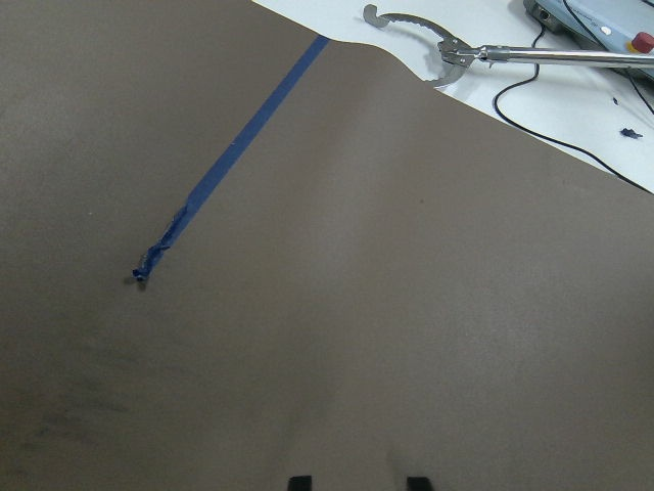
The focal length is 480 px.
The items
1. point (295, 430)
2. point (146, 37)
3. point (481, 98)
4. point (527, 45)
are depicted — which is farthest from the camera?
point (527, 45)

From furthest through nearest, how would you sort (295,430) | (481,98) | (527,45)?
(527,45) → (481,98) → (295,430)

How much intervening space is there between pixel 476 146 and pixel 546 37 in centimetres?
43.7

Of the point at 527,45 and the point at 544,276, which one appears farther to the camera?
the point at 527,45

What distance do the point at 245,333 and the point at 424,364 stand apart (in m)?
0.095

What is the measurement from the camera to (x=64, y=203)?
254 mm

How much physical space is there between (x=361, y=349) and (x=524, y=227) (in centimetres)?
15.3

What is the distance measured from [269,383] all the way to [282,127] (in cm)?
17.2

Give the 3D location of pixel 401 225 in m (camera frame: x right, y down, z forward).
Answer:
(0.046, -0.014, 0.299)

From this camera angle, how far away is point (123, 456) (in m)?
0.199

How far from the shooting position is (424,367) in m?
0.251

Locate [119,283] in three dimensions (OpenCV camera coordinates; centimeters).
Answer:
(-10.4, 1.8, 23.8)

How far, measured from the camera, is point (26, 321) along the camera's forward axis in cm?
21.8

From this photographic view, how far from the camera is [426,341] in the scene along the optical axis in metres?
0.260

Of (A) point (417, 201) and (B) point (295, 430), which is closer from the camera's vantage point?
(B) point (295, 430)

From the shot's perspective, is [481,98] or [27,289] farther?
[481,98]

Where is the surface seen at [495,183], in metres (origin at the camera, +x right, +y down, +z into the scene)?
(0.119, -0.046, 0.339)

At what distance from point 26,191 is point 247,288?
0.129 m

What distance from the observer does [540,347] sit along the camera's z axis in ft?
0.904

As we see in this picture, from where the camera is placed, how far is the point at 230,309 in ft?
0.800

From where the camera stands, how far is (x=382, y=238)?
0.290 metres

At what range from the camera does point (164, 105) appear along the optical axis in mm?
306
